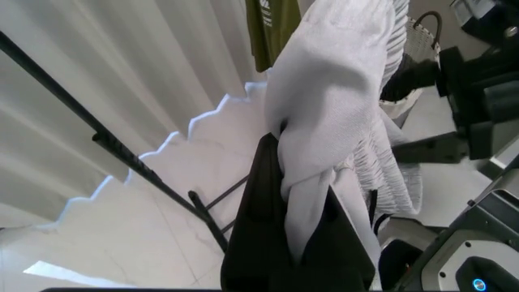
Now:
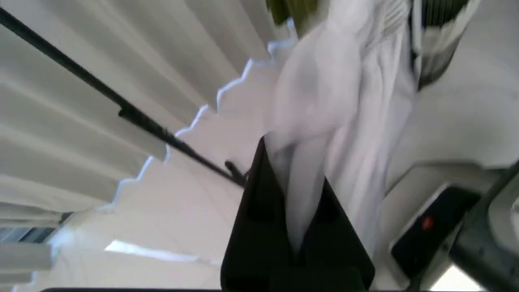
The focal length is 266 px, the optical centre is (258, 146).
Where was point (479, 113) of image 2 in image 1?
[423, 174]
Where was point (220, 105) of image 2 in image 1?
[191, 133]
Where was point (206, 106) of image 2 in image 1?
[176, 133]
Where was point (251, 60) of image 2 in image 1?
[228, 95]
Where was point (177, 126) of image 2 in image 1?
[143, 149]
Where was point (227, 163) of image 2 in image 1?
[190, 192]
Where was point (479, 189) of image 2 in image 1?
[420, 244]
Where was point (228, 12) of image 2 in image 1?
[212, 49]
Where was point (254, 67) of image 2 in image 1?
[229, 102]
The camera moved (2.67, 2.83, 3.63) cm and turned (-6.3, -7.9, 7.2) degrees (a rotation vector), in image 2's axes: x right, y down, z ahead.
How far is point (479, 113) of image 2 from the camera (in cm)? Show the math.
Same point in image 1: (423, 174)
Lens distortion: small
Without the rotation = (423, 174) rotated by (6.3, 7.9, -7.2) degrees = (479, 121)
Shift in y = 121 − 113 = 8 px, too small to triangulate
Depth ≈ 102.4 cm
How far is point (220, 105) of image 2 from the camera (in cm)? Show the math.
Same point in image 1: (191, 133)
Lens distortion: small
Without the rotation = (191, 133) rotated by (6.3, 7.9, -7.2) degrees = (226, 110)
Shift in x = 226 − 220 = 6 px, too small to triangulate
Depth ≈ 156.2 cm
